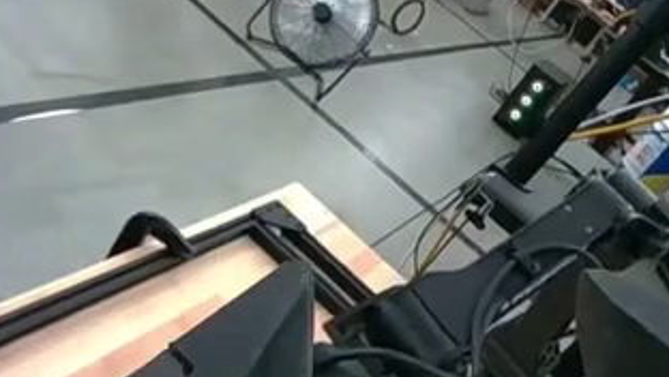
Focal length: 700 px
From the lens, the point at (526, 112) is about 4.30 meters away.
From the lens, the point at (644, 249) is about 0.55 meters away.
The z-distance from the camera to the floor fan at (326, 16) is 3.22 meters.
